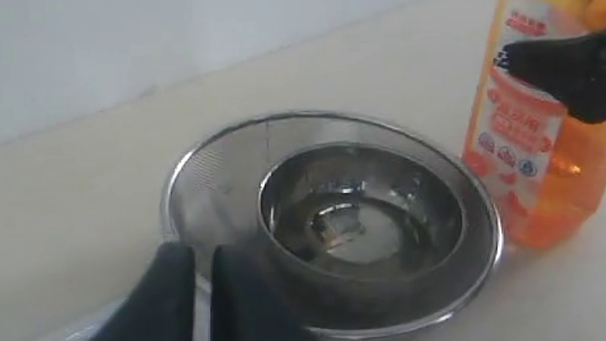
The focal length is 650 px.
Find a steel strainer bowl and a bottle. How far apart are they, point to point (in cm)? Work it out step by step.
Steel strainer bowl: at (371, 229), depth ~ 47.5 cm
Bottle: at (545, 163), depth ~ 43.8 cm
Gap in the image plane ~ 11.8 cm
Depth gap = 47.5 - 43.8 = 3.7 cm
Total distance = sqrt(gap in the image plane**2 + depth gap**2) = sqrt(11.8**2 + 3.7**2) = 12.4 cm
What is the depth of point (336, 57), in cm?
75.9
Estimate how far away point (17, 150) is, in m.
0.646
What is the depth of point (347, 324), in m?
0.373
